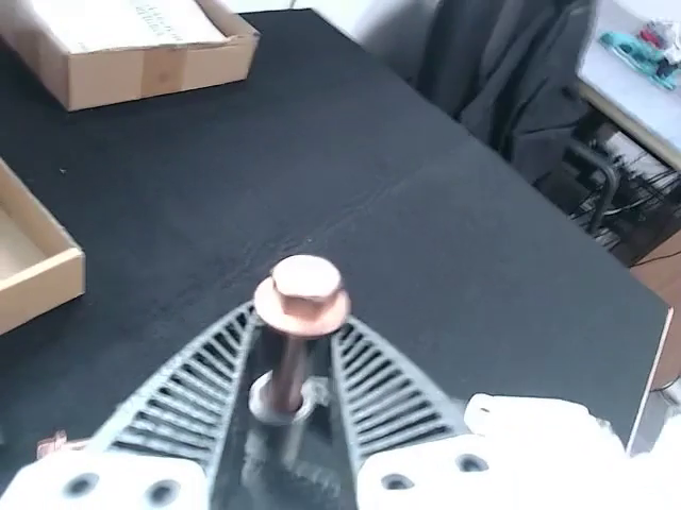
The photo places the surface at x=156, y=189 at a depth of 0.37 m.
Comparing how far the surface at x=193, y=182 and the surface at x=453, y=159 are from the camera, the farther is the surface at x=453, y=159.
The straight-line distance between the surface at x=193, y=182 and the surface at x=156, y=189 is 0.03 m.
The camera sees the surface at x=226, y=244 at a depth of 0.36 m.
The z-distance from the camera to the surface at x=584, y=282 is 0.47 m.
